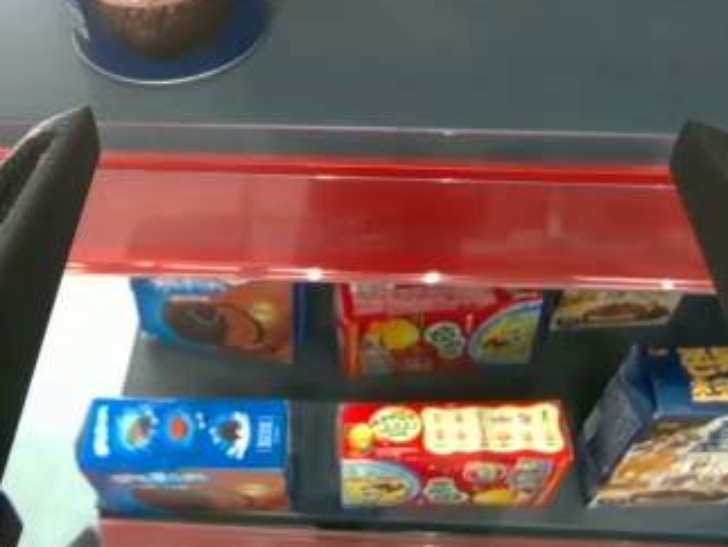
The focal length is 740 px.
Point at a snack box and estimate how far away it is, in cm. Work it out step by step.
Location: (444, 455)
Endpoints: (342, 453), (570, 453)
Size in pixels = 570 − 342 = 228 px
Physical size ≈ 14.4 cm
Depth = focal length × physical size / size in pixels = 740 × 14.4 / 228 = 46.7 cm
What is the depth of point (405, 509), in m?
0.51
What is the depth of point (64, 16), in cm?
25.6
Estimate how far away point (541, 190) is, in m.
0.21
